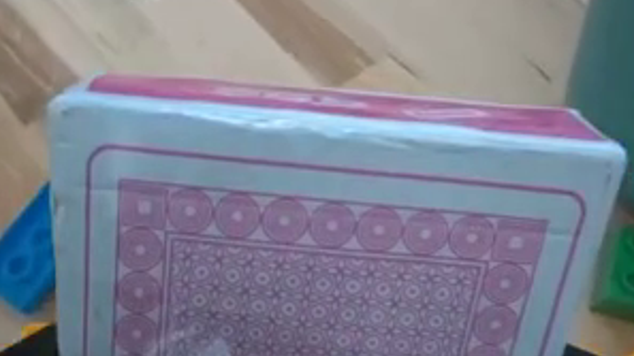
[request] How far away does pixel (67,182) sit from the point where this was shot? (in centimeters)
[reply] 8 cm
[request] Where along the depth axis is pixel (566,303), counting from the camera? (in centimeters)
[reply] 9 cm
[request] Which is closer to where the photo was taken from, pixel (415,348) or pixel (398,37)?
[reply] Pixel (415,348)
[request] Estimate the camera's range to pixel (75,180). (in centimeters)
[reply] 8 cm
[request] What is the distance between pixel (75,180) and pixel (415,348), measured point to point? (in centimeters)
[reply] 5 cm
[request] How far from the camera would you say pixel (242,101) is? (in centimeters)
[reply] 8 cm
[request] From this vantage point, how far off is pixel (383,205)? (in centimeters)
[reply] 8 cm
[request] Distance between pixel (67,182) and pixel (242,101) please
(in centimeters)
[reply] 2 cm
